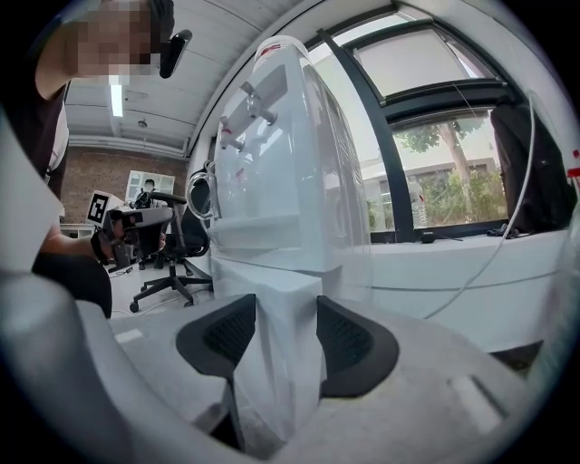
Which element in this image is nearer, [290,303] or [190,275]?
[290,303]

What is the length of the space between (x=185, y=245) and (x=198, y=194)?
1.742 feet

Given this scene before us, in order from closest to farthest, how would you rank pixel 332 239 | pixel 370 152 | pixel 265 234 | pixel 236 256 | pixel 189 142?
pixel 332 239
pixel 265 234
pixel 236 256
pixel 370 152
pixel 189 142

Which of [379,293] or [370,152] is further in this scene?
[370,152]

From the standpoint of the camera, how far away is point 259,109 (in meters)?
0.18

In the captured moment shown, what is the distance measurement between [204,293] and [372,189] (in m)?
1.34

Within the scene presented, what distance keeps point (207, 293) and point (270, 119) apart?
3.913 feet

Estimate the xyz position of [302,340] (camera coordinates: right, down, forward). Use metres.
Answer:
(0.010, 0.083, 0.086)

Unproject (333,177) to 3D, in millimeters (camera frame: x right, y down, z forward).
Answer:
(52, -61, 150)

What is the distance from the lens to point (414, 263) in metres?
0.26

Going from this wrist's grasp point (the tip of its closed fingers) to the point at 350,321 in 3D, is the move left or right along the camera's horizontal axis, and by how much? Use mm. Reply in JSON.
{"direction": "right", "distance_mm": 39}

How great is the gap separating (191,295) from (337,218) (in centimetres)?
95.2

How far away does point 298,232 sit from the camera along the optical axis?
0.13 metres

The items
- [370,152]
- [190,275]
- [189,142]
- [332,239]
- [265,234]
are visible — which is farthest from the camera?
[189,142]

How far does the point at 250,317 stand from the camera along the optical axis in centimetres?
9.2

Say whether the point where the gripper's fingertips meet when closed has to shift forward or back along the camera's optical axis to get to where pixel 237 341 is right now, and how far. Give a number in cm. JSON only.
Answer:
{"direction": "back", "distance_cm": 3.4}

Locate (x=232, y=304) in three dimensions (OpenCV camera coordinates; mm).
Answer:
(-36, 48, 79)

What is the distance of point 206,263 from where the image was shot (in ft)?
4.00

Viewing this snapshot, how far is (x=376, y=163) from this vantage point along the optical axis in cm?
56.8

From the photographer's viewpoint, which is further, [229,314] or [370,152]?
[370,152]

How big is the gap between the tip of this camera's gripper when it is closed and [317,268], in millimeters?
39

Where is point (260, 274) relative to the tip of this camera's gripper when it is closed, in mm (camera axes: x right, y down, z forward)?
(-18, -13, 12)

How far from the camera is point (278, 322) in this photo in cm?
8.9

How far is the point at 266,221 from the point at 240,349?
119 mm

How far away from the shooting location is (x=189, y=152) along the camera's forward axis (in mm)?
2598

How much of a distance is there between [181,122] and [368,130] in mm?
3264

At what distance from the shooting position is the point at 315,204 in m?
0.12
